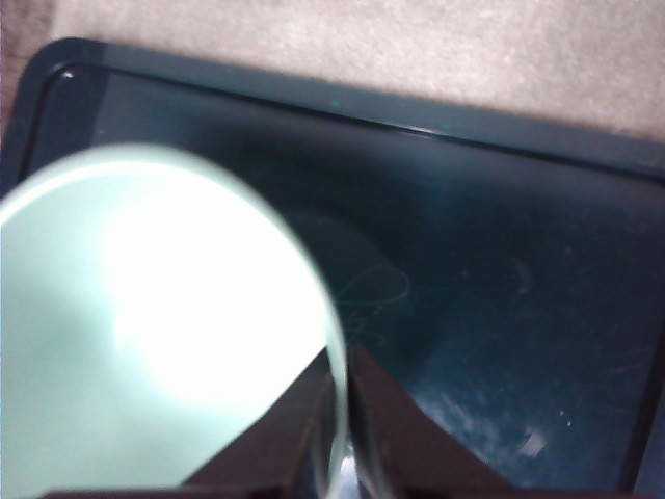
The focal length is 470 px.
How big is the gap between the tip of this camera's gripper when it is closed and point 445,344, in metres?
0.044

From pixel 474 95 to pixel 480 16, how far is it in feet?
0.088

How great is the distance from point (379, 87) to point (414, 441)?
12.4 centimetres

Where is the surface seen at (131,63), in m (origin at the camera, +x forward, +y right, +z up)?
(0.187, -0.083, 0.073)

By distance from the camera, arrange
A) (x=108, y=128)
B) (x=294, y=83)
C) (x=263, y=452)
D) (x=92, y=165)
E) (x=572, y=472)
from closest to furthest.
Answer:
(x=263, y=452)
(x=92, y=165)
(x=572, y=472)
(x=294, y=83)
(x=108, y=128)

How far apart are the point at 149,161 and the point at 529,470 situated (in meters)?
0.142

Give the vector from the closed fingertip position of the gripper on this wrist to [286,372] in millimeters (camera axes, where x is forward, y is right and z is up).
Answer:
(28, -19, -10)

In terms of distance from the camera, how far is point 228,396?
0.518ft

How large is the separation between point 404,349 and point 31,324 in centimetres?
11.8

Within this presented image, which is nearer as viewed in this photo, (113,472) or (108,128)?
(113,472)

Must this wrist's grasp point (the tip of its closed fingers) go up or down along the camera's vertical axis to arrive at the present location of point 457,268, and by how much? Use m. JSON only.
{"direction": "up", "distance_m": 0.023}

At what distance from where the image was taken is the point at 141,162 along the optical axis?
120 millimetres

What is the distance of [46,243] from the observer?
138 millimetres

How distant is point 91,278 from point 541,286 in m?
0.144

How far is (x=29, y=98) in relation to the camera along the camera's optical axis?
198mm

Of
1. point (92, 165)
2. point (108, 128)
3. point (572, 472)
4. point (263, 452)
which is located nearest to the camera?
point (263, 452)

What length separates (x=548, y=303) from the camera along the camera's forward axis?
14.6 cm

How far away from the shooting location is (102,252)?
150 millimetres

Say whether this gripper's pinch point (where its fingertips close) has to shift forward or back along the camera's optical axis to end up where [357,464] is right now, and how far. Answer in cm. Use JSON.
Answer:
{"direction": "back", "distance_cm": 1.8}

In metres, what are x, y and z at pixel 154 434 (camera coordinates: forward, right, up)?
(0.156, -0.062, -0.062)

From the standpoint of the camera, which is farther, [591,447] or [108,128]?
[108,128]

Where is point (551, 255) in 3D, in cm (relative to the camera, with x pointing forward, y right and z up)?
(14.6, 6.5, -0.2)

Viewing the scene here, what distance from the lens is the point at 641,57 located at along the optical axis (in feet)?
0.474

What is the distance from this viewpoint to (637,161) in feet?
0.453

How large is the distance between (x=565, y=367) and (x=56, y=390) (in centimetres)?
16.0

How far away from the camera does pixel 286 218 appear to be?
170 mm

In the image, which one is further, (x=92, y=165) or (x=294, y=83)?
(x=294, y=83)
